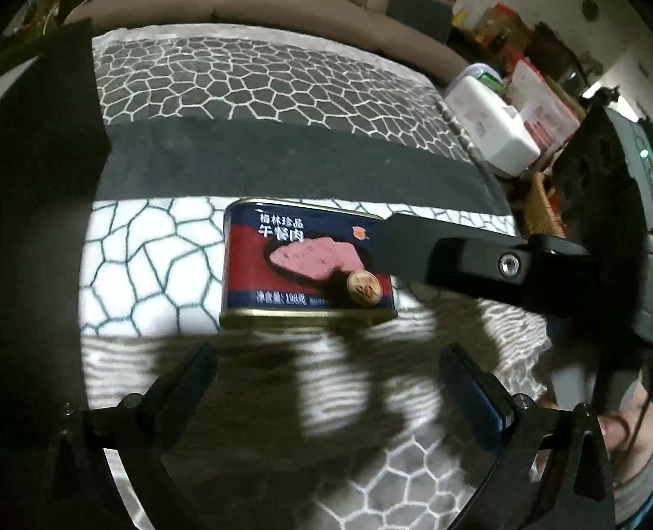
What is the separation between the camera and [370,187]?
23.0cm

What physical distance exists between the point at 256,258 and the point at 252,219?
0.020 metres

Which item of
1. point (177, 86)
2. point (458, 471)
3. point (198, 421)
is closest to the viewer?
point (198, 421)

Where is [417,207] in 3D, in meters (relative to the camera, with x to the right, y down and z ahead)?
(0.088, -0.056, 0.245)

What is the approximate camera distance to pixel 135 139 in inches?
6.41

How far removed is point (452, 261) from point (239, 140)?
20.1 cm

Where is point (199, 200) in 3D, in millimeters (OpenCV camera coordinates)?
(-87, -44, 165)

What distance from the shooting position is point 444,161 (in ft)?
1.020

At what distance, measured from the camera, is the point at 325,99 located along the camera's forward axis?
271mm

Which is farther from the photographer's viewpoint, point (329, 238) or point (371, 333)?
point (371, 333)

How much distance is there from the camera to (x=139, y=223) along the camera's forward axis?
142 millimetres

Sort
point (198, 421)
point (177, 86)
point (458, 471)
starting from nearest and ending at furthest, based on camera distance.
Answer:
point (198, 421), point (458, 471), point (177, 86)

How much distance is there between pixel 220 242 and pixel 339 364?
106 millimetres

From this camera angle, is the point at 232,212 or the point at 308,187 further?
the point at 308,187

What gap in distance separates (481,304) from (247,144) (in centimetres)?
25.8

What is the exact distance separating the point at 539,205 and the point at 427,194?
0.596 feet

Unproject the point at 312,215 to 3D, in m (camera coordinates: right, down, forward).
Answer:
(-0.007, -0.025, 0.136)

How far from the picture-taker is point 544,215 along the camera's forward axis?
257 millimetres

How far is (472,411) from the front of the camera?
74mm

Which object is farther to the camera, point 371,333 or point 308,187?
point 308,187

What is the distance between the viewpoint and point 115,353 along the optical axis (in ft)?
0.354

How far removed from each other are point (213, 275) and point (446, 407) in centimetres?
19.0

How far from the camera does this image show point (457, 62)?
0.888 metres
